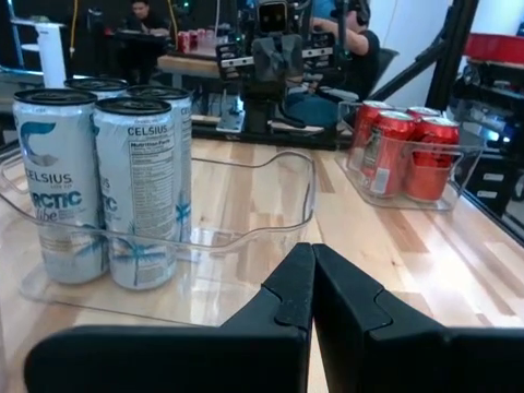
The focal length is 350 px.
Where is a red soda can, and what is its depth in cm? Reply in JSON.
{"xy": [383, 165], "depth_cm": 50.9}
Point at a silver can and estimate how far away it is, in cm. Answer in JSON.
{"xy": [175, 96], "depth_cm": 29.9}
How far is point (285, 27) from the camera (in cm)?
49.9
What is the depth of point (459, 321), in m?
0.294
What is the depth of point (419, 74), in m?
0.806
